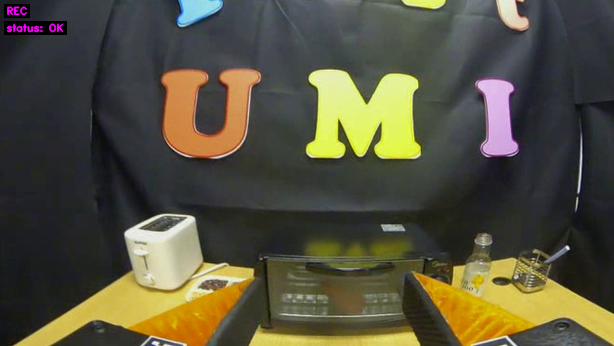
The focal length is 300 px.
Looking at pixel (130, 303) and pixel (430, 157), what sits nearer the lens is pixel (130, 303).
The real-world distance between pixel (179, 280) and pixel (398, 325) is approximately 500 mm.
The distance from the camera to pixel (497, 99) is 801 mm.
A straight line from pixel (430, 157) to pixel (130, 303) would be 933 mm long.
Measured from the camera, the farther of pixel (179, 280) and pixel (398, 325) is pixel (179, 280).
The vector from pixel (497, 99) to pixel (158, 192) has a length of 1143 mm.
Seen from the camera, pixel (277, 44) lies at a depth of 839 mm.
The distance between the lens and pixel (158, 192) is 857 mm.
